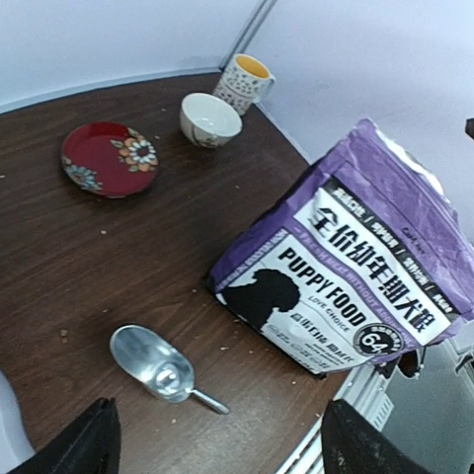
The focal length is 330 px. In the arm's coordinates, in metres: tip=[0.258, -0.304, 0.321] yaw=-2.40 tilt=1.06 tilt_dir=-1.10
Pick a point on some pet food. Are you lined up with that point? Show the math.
Pet food: at (359, 271)
Going straight down, the gripper lands at: (105, 424)
Error right in the picture ≈ 0.207 m
Error up in the picture ≈ 0.149 m
Picture right, in the arm's axes = (cos(yaw), sin(yaw)) = (cos(-2.40), sin(-2.40)) = (-0.737, -0.675)
Picture up, in the arm's axes = (-sin(yaw), cos(yaw)) = (0.675, -0.737)
Move = error right · picture right + error up · picture up = 0.207 · (-0.737, -0.675) + 0.149 · (0.675, -0.737) = (-0.052, -0.250) m
Goal = tip + move = (0.258, -0.304) + (-0.052, -0.250) = (0.206, -0.554) m
Distance to move = √((-0.052)² + (-0.250)²) = 0.255 m
Lined up (within 0.02 m)? 0.255 ≥ 0.02, so no
